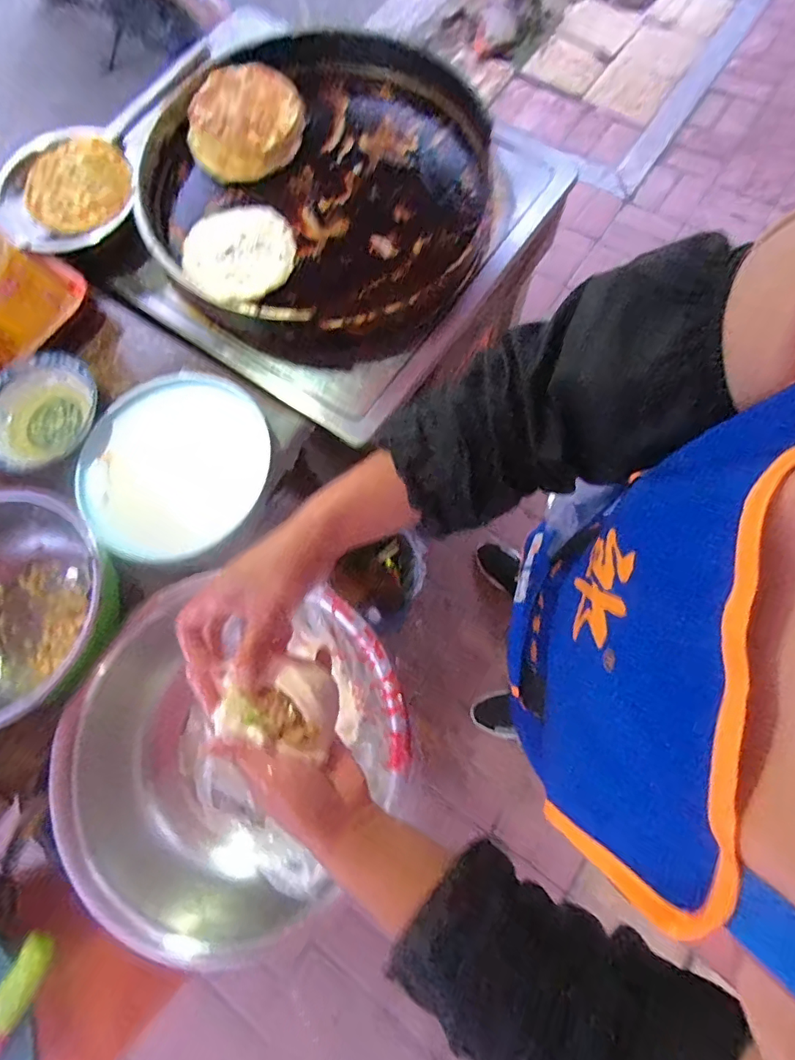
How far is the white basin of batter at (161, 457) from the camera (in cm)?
70.3
